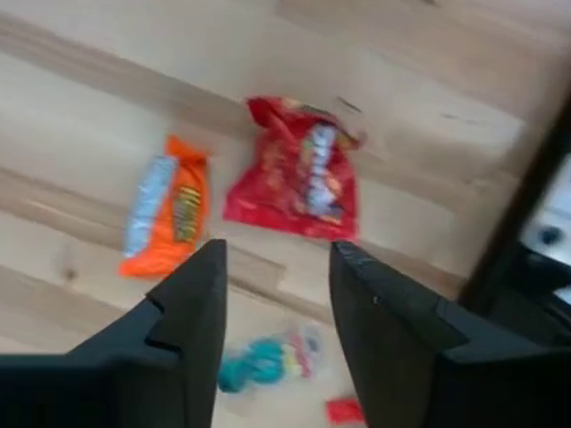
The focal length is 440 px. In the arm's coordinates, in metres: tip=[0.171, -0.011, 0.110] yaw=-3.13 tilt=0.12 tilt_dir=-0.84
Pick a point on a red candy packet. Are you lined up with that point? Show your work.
Red candy packet: pixel (293, 195)
Where the gripper would land: (288, 171)
Offset right in the image ~ 0.003 m
Offset up in the image ~ -0.011 m
Image right, in the arm's axes = (cos(yaw), sin(yaw)) = (cos(-3.13), sin(-3.13)) = (-1.000, -0.012)
Image up, in the arm's axes = (-sin(yaw), cos(yaw)) = (0.012, -1.000)
Move = offset right * image right + offset up * image up = 0.003 * (-1.000, -0.012) + (-0.011) * (0.012, -1.000) = (-0.003, 0.011) m
New position = tip + move = (0.171, -0.011) + (-0.003, 0.011) = (0.168, 0.000) m
Length of the move = sqrt((-0.003)**2 + 0.011**2) = 0.011 m
Lined up (within 0.02 m)? 0.011 < 0.02, so yes
